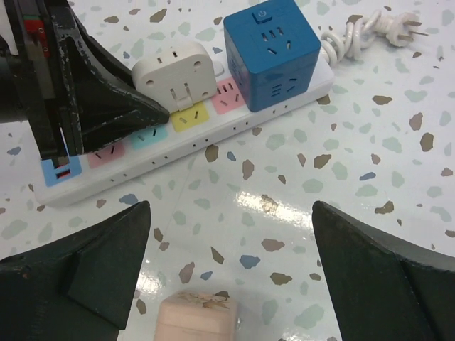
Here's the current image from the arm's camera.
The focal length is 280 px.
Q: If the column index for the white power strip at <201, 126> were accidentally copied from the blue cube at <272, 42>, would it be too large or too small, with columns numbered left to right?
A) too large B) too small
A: A
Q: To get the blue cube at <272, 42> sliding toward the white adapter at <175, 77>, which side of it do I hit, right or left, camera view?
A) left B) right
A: B
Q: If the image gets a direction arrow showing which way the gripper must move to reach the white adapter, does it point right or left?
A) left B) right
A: A
